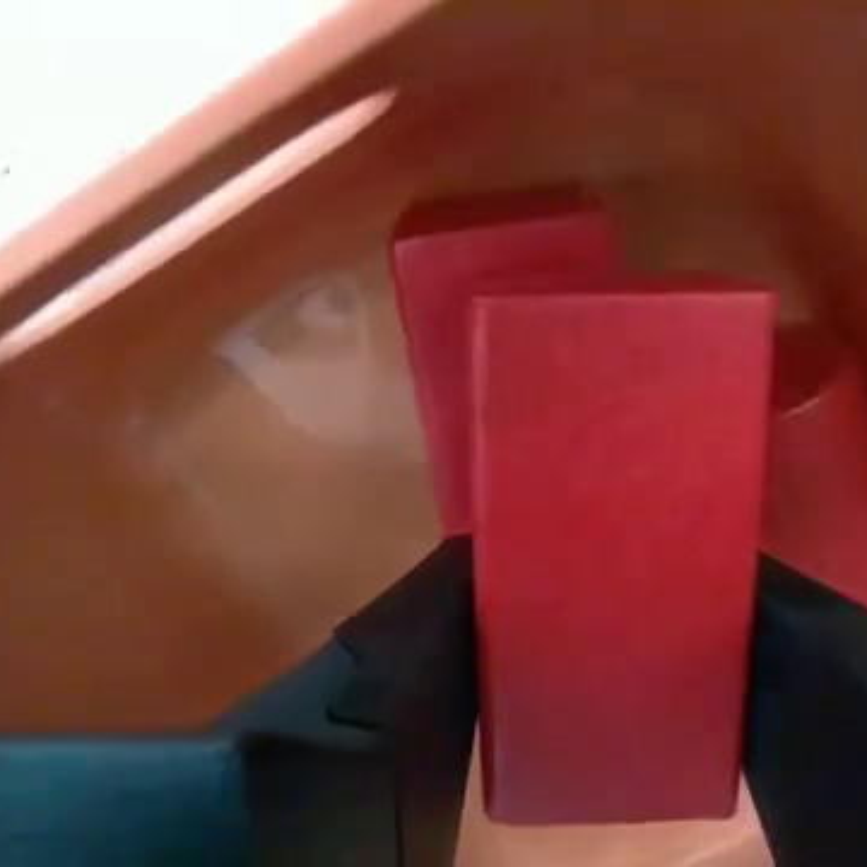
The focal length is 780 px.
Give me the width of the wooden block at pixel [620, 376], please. 0.030 m
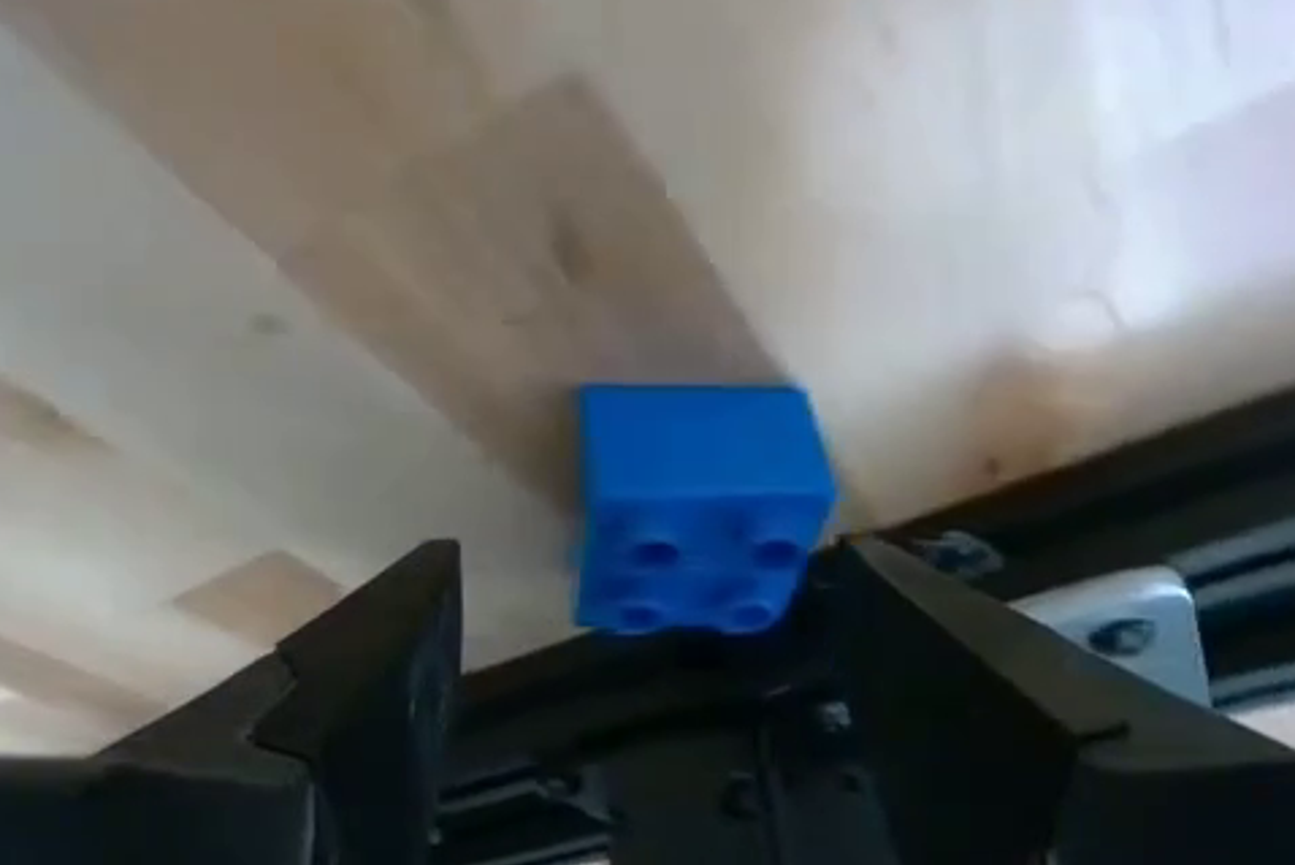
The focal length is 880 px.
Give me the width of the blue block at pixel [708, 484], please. 0.034 m
